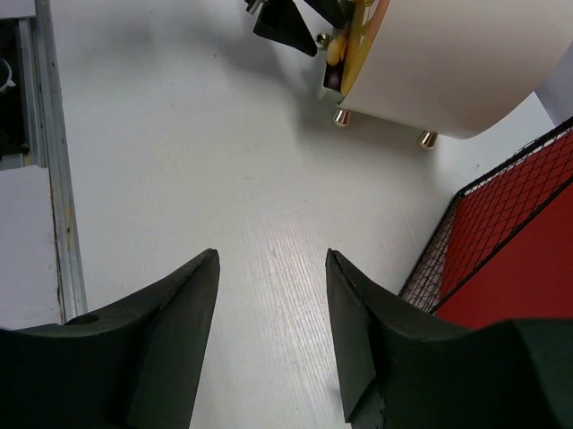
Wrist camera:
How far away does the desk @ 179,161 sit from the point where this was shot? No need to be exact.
44 cm
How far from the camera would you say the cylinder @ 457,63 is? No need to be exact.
32 cm
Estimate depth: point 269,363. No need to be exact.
37 cm
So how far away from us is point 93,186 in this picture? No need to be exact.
41 cm
